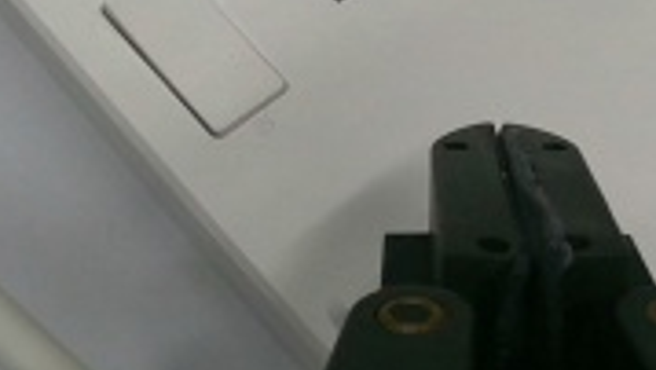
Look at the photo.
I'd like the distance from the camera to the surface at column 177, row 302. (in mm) 136 millimetres
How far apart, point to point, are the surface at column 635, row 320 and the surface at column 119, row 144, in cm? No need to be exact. 9 centimetres
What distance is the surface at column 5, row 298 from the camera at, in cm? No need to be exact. 11 centimetres
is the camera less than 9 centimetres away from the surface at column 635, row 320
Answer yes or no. yes
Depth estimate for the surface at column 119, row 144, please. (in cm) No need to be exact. 13 centimetres
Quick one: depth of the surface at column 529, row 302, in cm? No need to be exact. 8 centimetres
